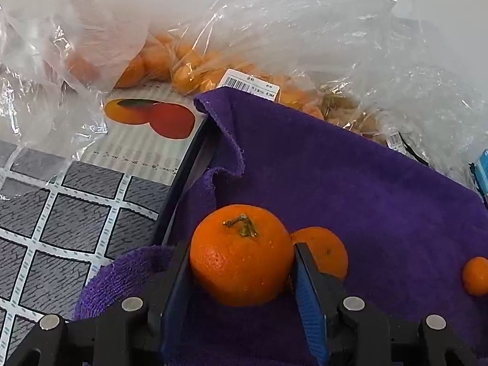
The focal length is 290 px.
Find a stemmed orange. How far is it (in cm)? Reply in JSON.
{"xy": [241, 254], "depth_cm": 9.5}
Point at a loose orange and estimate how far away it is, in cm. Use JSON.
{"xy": [325, 250], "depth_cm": 14.6}
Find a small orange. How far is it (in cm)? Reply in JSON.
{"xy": [478, 275], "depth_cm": 18.0}
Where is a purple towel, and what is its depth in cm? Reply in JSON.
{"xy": [362, 180], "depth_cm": 25.3}
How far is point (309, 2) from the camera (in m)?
0.26
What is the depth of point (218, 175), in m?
0.17
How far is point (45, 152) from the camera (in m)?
0.16
